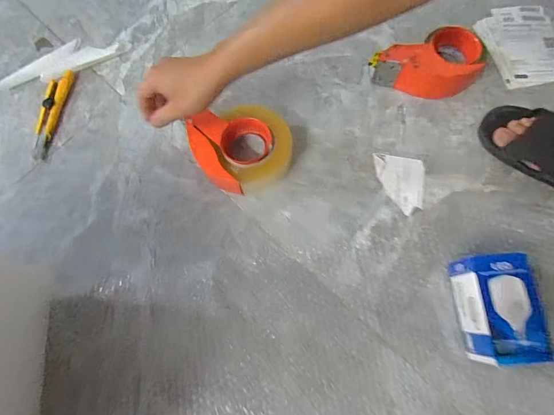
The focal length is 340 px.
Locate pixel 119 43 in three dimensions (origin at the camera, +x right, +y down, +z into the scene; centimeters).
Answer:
(-30.1, -31.4, 64.2)

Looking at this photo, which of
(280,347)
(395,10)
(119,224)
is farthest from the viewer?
(119,224)

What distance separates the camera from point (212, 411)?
0.462 metres

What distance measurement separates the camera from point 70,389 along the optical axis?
463 millimetres

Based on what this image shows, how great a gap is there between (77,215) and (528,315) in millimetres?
657

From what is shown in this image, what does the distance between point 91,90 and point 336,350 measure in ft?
2.007

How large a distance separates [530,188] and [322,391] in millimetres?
442

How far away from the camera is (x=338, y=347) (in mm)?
478

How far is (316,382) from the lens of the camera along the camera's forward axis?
0.468 m

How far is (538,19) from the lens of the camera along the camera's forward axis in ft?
2.053

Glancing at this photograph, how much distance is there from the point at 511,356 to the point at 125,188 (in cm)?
59.4

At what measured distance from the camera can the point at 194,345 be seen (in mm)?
487

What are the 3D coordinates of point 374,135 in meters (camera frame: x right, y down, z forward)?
(0.164, -0.123, 0.570)

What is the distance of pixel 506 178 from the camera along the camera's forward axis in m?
0.537

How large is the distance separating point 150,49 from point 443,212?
1.988ft

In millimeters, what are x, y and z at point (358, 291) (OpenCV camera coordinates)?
(120, 124, 494)

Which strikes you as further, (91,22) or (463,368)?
(91,22)

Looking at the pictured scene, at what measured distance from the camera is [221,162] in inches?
19.92

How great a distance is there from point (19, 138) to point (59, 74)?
0.136 metres

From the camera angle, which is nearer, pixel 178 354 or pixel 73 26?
pixel 178 354

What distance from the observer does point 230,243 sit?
52.5 centimetres

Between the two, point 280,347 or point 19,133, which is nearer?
point 280,347

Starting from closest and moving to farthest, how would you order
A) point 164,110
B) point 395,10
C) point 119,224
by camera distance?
1. point 395,10
2. point 164,110
3. point 119,224
